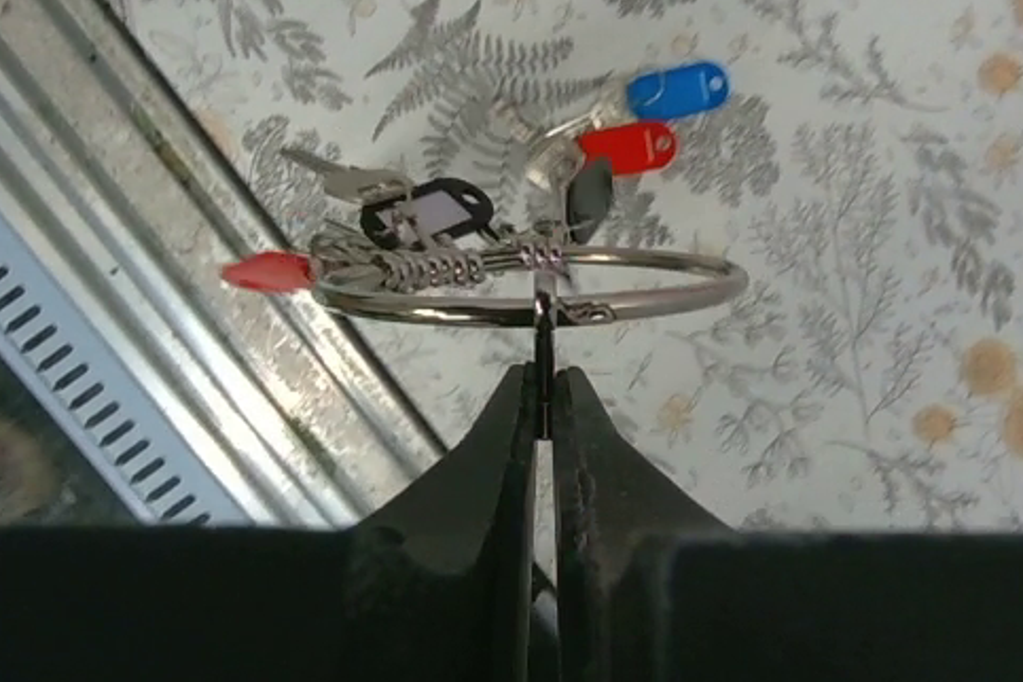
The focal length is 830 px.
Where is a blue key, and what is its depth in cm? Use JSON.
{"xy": [693, 87], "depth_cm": 37.6}
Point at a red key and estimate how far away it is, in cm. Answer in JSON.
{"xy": [640, 147], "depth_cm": 37.3}
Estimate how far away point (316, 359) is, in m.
0.385
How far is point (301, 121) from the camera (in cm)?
37.3
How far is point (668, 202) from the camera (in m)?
0.390
